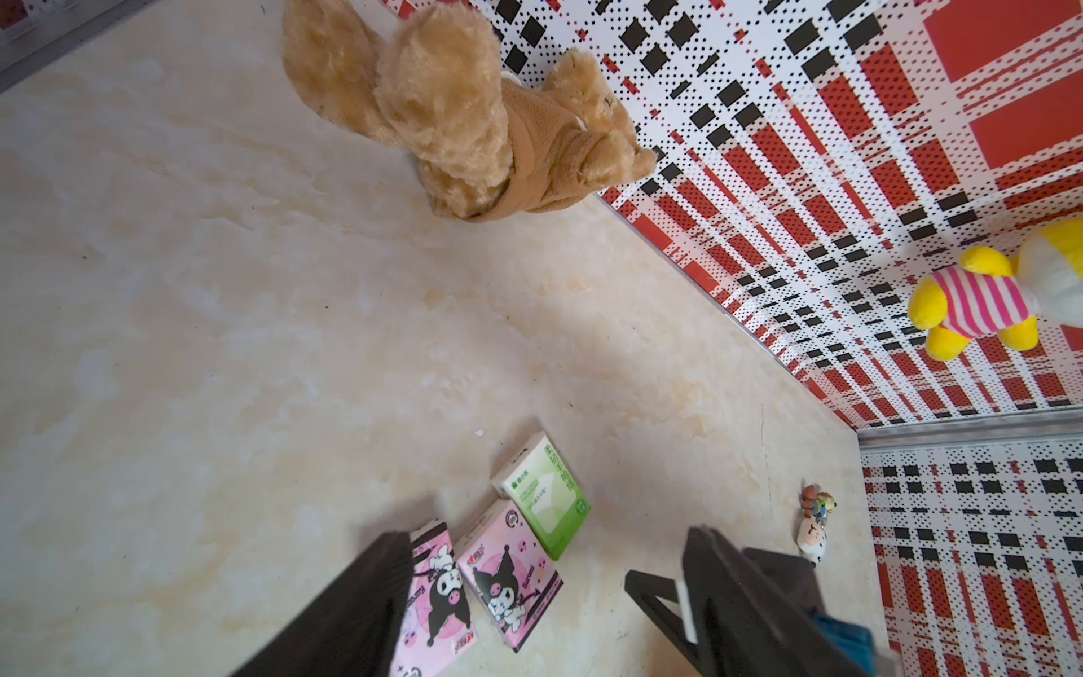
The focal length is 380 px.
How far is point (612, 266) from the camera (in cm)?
47.4
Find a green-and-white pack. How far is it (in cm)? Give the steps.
Location: (536, 480)
Opposite edges: (515, 455), (576, 531)
Span in the image = sqrt((576 - 515)^2 + (531 - 455)^2) = 97 px
Physical span ≈ 7.7 cm
Distance from the camera = focal length * physical span / span in the image = 380 * 7.7 / 97 = 30.2 cm
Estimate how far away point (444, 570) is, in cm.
24.1
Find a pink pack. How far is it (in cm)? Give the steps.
Location: (509, 572)
Opposite edges: (477, 522), (539, 618)
Span in the image = sqrt((539 - 477)^2 + (618 - 522)^2) = 114 px
Physical span ≈ 7.6 cm
Distance from the camera = focal length * physical span / span in the image = 380 * 7.6 / 114 = 25.3 cm
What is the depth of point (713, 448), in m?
0.489
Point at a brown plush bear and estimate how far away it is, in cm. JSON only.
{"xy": [513, 149], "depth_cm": 27.8}
